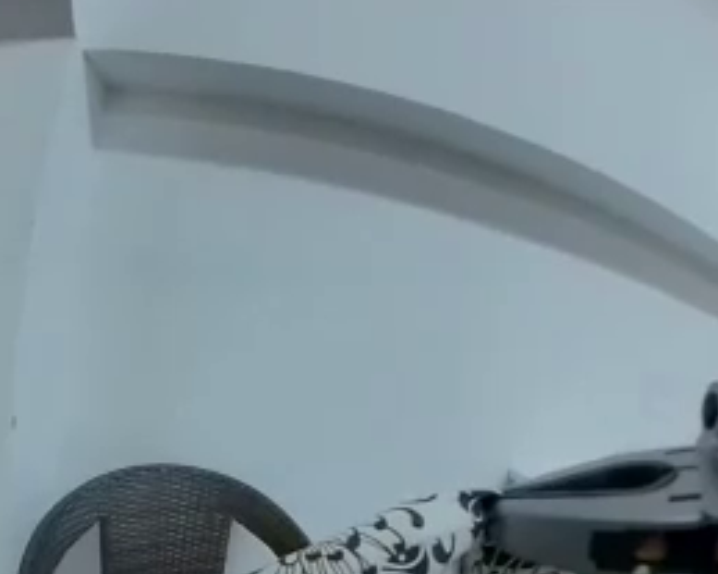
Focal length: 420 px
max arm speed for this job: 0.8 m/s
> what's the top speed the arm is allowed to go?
0.8 m/s
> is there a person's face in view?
no, there isn't
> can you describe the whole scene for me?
it's a mostly bare, pale wall with a long recessed niche running across the upper part, which looks curved in this view. the rounded top of a dark woven chair pokes up at the bottom left, and next to it is something white with a black swirly pattern. part of a dark gripper comes in from the lower right.
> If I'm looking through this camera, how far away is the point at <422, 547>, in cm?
17.2
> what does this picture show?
a pale wall with a long recess in it, above the top of a dark wicker-style chair and some black and white patterned material, with part of a gripper at the edge.
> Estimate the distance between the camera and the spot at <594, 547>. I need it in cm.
15.2
